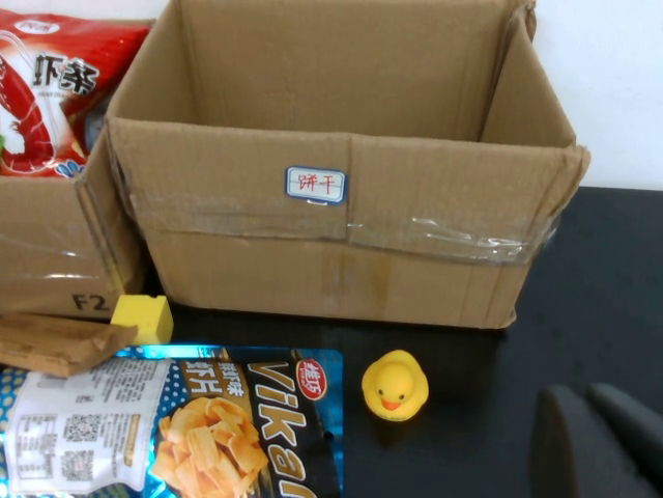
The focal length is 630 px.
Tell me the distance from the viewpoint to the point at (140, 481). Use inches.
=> About 15.1 inches
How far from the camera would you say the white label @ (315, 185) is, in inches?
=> About 15.5 inches
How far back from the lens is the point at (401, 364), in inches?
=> About 17.3 inches
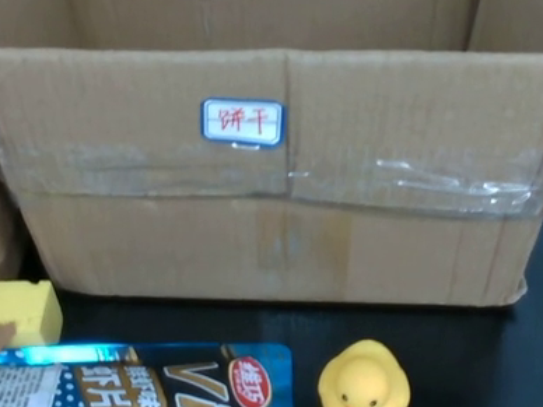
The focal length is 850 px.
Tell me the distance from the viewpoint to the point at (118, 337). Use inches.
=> About 19.4 inches
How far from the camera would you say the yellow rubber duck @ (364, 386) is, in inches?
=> About 16.7 inches
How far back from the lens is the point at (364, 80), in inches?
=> About 14.7 inches
